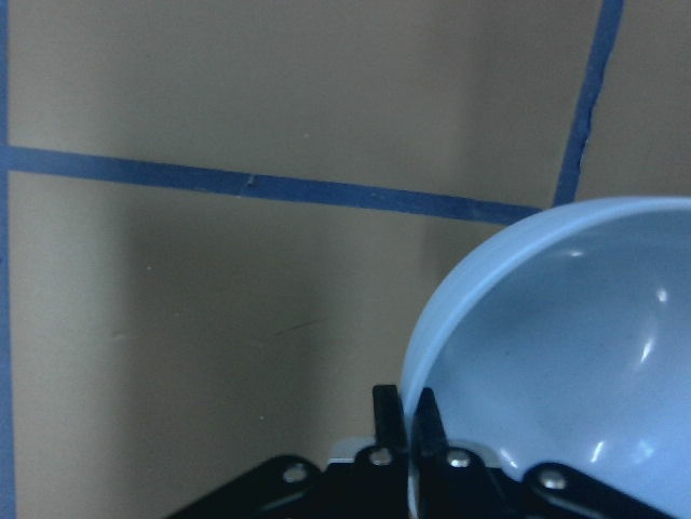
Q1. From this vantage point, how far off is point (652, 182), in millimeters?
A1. 227mm.

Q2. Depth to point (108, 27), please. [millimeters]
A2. 189mm.

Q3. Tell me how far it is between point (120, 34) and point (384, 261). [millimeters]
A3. 139mm.

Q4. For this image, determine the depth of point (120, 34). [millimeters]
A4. 190mm.

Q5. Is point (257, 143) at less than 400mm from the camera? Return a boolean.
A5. True

